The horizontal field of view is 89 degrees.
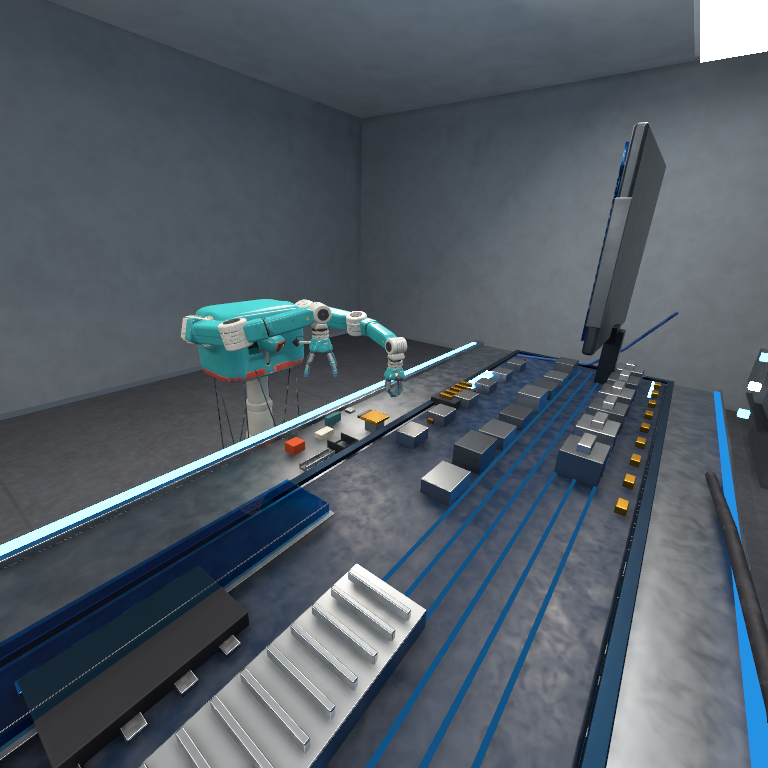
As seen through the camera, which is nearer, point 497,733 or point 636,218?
point 497,733

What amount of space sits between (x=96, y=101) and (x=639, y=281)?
5685mm

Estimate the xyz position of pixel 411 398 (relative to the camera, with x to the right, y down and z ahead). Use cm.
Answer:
(13.7, 7.2, 193.2)

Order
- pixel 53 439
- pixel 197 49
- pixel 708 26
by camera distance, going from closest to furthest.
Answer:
pixel 708 26 < pixel 53 439 < pixel 197 49

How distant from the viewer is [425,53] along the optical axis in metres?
3.706

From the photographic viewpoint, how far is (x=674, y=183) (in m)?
3.960

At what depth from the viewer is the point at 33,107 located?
3.174 metres

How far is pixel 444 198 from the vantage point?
17.944ft

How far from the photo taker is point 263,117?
4.732m

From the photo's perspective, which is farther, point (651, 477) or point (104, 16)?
point (104, 16)

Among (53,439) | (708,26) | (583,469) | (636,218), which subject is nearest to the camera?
(583,469)

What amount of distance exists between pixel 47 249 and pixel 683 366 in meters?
6.473

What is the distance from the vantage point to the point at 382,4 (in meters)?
2.937

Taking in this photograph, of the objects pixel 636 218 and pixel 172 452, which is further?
pixel 172 452

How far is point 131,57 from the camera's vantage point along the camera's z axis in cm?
359.3

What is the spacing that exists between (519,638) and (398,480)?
1.789ft

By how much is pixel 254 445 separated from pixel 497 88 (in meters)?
5.117

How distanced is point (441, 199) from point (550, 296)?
2062 mm

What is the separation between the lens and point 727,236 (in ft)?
12.559

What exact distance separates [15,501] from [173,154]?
354.0 centimetres

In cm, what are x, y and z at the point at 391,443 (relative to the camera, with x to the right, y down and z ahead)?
(2.7, 21.8, 142.3)

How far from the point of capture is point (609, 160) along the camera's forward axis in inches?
166.55

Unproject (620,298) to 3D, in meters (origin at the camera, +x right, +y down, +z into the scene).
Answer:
(1.183, -0.428, 1.940)
